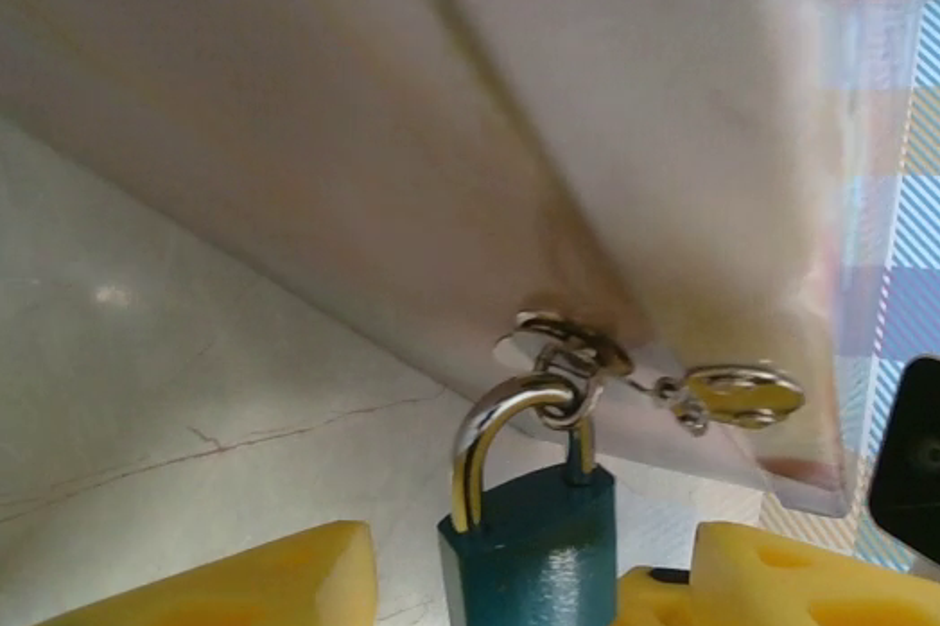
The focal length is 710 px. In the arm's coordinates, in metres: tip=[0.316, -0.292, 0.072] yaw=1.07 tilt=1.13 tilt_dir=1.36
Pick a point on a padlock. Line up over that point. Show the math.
Padlock: pixel (524, 592)
Spot straight below the gripper: (527, 557)
Gap right in the picture ≈ -0.001 m
Gap up in the picture ≈ -0.004 m
Picture right, in the arm's axes = (cos(yaw), sin(yaw)) = (cos(1.07), sin(1.07)) = (0.480, 0.877)
Picture up, in the arm's axes = (-sin(yaw), cos(yaw)) = (-0.877, 0.480)
Move = gap right · picture right + gap up · picture up = -0.001 · (0.480, 0.877) + (-0.004) · (-0.877, 0.480) = (0.003, -0.003) m
New position = tip + move = (0.316, -0.292) + (0.003, -0.003) = (0.319, -0.295) m
Length of the move = √(0.003² + (-0.003)²) = 0.004 m
Lined up before the move (within 0.02 m)? 0.004 < 0.02, so yes
